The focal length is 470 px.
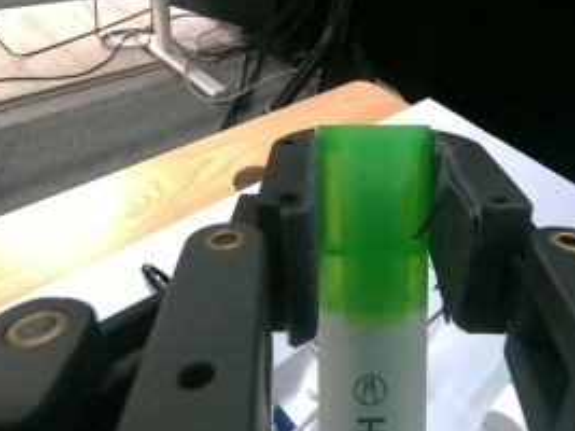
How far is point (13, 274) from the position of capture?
34.4cm

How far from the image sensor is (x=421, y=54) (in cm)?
127.6

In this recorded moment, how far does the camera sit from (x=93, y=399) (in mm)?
64

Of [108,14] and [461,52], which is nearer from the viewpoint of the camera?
[461,52]

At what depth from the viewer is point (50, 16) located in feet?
6.448

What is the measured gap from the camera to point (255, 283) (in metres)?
0.068

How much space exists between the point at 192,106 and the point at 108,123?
0.272 m

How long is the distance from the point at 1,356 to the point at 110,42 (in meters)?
2.038

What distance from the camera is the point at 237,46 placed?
189.2 cm

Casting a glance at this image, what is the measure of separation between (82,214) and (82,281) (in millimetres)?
86

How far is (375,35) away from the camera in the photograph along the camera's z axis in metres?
1.376

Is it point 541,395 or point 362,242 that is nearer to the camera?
point 541,395

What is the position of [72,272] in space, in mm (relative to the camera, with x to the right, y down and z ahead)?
(-151, 40, 350)

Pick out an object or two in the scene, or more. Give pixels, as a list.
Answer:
- highlighter (373, 281)

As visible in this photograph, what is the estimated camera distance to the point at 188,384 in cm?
5.5

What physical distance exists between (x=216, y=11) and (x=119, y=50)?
0.392 meters

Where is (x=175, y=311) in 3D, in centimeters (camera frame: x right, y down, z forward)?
(-1.4, 1.3, 6.3)
